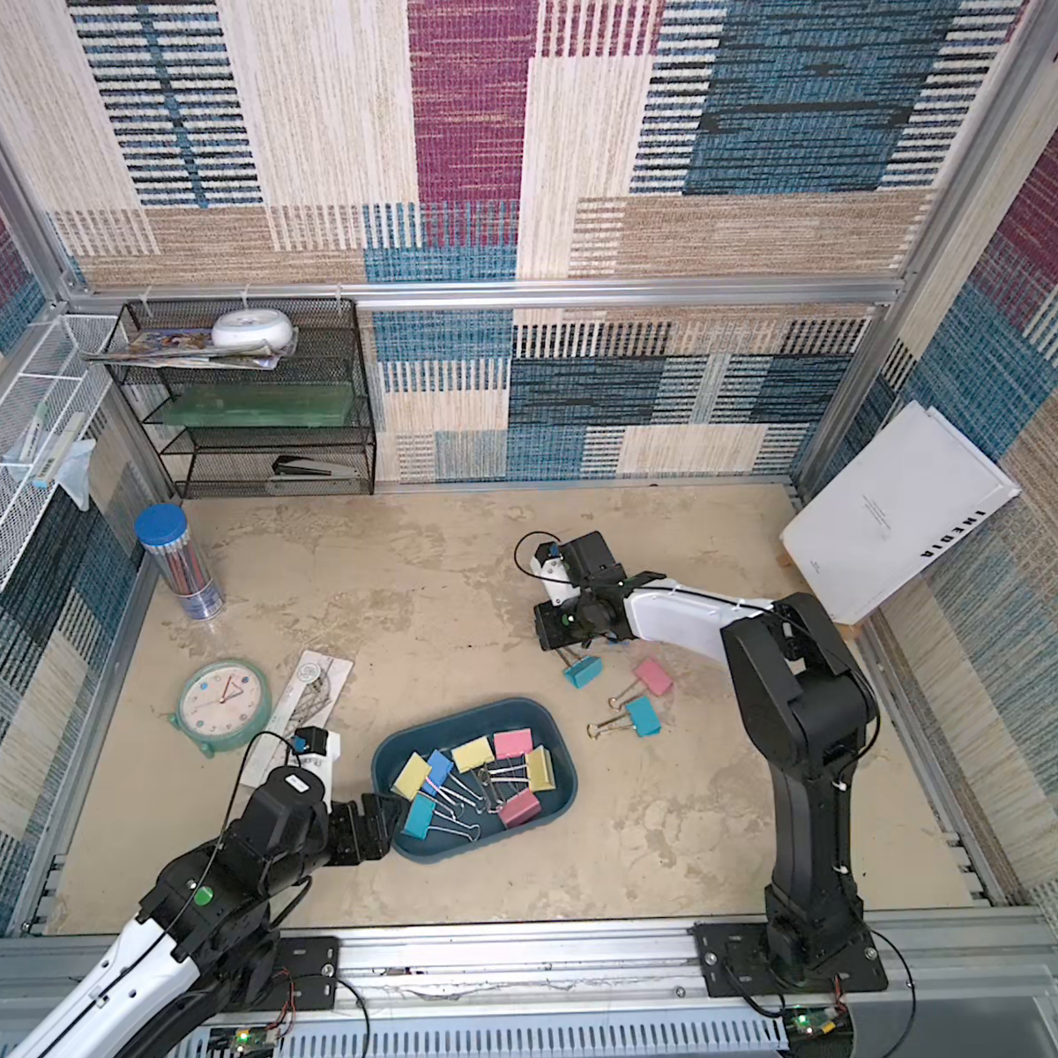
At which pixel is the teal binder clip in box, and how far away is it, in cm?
(421, 808), 84.6 cm
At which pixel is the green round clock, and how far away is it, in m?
(225, 703), 0.936 m
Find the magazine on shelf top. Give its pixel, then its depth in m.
(258, 344), 0.807 m
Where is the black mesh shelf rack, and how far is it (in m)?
(238, 395), 1.097 m
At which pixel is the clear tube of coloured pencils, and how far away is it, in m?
(161, 527), 0.929 m
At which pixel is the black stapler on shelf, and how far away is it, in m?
(284, 464), 1.119 m
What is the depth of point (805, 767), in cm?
55.6
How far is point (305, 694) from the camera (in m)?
0.96
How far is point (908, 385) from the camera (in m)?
0.99
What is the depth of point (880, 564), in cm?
89.4
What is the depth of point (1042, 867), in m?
0.78
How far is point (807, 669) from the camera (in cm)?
59.2
